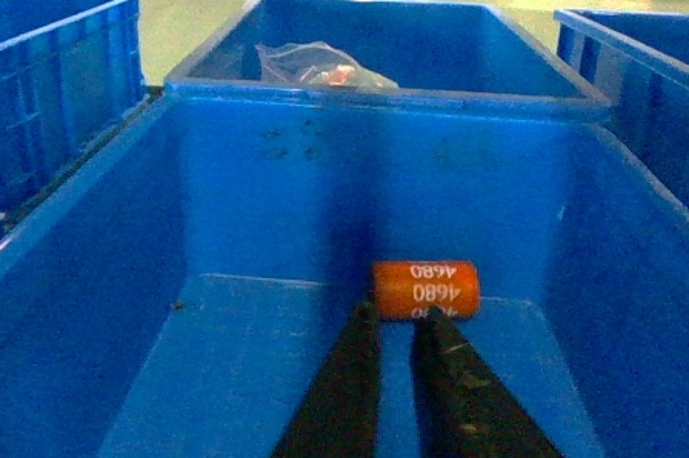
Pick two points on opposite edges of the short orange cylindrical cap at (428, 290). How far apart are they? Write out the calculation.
Real size ≈ 7.7 cm
Opposite edges: (374, 290), (479, 290)
Apparent size = 479 − 374 = 105 px
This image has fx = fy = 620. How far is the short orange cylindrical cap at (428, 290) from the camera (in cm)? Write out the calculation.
Distance = focal length × real size / apparent size = 620 × 7.7 / 105 = 45.5 cm
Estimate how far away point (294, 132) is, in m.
0.457
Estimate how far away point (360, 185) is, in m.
0.469
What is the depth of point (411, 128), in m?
0.450
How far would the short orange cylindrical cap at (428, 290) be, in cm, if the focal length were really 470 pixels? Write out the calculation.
Distance = focal length × real size / apparent size = 470 × 7.7 / 105 = 34.5 cm
